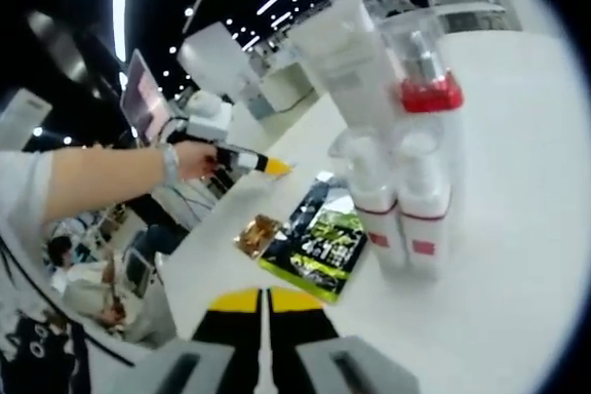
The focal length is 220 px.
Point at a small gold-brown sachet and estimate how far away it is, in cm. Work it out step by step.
Pixel: (259, 236)
Edge pixels: (243, 251), (271, 218)
Size in pixels = √((271 - 243)² + (251 - 218)²) = 43 px
True size ≈ 6.3 cm
Depth = focal length × true size / size in pixels = 220 × 6.3 / 43 = 32.2 cm
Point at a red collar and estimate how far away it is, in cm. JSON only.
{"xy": [432, 97], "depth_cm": 7.6}
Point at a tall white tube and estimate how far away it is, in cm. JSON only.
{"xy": [347, 61], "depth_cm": 10.5}
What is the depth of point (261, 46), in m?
3.97
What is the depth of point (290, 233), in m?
0.26
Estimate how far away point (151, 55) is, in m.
3.09
